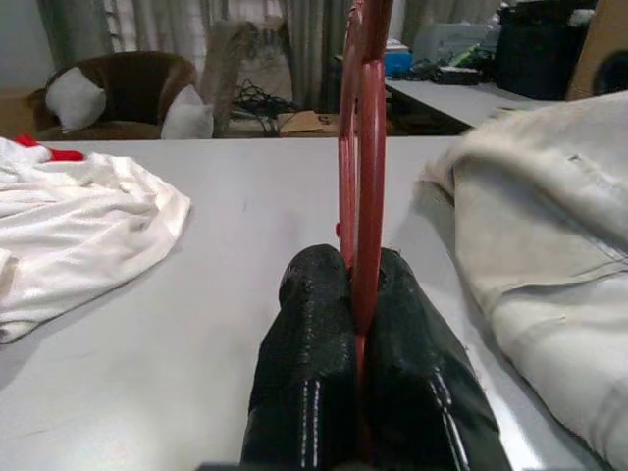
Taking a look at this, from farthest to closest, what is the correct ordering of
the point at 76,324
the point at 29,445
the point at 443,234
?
1. the point at 443,234
2. the point at 76,324
3. the point at 29,445

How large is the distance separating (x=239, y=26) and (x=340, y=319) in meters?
1.268

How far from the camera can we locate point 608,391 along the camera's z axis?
0.177m

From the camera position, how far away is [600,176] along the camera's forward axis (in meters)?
0.269

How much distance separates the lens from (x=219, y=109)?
48.99 inches

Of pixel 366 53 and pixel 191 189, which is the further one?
pixel 191 189

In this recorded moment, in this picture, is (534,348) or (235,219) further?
(235,219)

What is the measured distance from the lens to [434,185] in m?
0.480

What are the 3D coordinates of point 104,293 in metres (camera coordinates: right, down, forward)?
(-0.154, 0.043, 0.292)

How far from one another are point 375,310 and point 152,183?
1.198 ft

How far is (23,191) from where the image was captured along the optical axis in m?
0.320

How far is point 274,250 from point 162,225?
103 millimetres

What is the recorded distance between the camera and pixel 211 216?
1.344ft

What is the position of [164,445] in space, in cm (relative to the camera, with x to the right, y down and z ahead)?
(-7.3, 10.2, 19.2)

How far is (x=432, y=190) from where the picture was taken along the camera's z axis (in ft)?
1.536

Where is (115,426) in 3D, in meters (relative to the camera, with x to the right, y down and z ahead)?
(-0.101, 0.097, 0.201)

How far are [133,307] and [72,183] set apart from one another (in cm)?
15.6

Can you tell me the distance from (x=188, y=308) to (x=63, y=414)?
0.096m

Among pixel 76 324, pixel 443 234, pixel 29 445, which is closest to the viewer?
pixel 29 445

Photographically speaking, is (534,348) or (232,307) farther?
(232,307)

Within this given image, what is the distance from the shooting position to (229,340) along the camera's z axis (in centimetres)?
25.6

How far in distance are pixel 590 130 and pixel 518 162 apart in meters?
0.050

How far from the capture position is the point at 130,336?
0.844 feet
